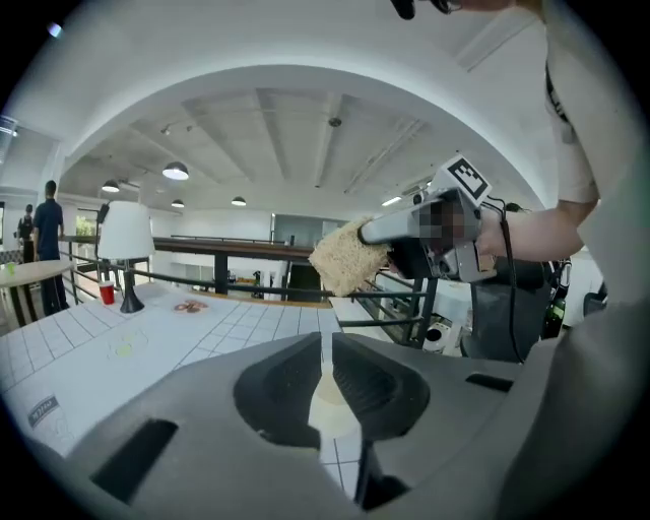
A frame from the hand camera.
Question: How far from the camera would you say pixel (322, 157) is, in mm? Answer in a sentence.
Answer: In this image, the depth of pixel (322, 157) is roughly 3967 millimeters.

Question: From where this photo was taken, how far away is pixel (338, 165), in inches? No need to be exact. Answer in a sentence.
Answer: The camera sees pixel (338, 165) at a depth of 177 inches.

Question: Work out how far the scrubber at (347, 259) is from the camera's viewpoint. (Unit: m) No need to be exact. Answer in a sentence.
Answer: The scrubber at (347, 259) is at a depth of 0.18 meters.

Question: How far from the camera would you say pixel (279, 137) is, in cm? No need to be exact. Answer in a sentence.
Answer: Seen from the camera, pixel (279, 137) lies at a depth of 336 centimeters.

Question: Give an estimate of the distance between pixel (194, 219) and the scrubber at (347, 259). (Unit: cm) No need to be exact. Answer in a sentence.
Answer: As the crow flies, pixel (194, 219) to the scrubber at (347, 259) is 798 centimeters.

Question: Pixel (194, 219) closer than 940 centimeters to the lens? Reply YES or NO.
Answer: YES.

